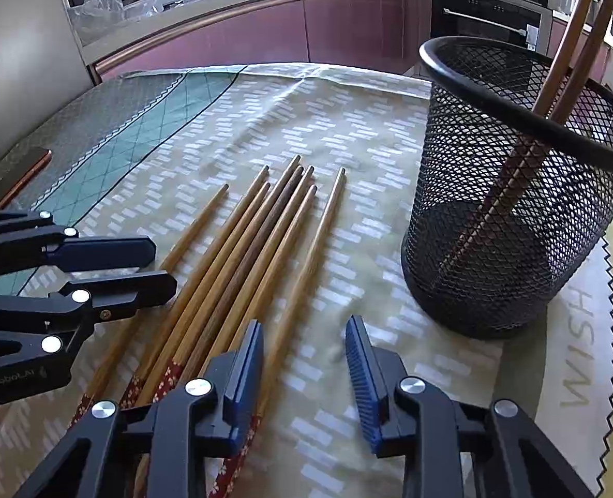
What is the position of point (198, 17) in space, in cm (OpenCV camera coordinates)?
(-25.6, -55.7, 58.4)

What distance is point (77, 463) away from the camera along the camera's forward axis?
4.6 centimetres

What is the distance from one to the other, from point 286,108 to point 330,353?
202mm

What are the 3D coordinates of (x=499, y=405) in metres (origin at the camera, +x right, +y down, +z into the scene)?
(0.051, 0.041, 0.065)

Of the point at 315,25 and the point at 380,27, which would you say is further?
the point at 380,27

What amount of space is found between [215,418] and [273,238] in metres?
0.102

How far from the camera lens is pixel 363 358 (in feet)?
0.306

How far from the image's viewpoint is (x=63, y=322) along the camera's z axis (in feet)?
0.286

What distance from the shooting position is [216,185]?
0.648ft

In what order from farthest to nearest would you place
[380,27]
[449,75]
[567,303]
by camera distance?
[380,27] → [567,303] → [449,75]

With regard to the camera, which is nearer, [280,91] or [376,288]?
[376,288]

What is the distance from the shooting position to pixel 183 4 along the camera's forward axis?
1.733 feet

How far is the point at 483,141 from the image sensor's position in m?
0.070

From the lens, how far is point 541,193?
0.210ft

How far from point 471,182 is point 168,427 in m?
0.103

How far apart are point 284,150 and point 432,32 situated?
2.234 m

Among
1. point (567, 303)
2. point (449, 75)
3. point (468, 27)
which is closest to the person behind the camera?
point (449, 75)

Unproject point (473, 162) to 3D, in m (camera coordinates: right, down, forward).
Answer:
(0.047, -0.024, 0.078)

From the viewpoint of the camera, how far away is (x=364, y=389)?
85 millimetres

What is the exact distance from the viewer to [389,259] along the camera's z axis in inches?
5.87

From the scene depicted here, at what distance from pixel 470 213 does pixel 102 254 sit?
16.5 centimetres

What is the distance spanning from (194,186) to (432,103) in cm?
15.9

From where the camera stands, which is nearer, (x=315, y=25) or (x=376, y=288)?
(x=376, y=288)
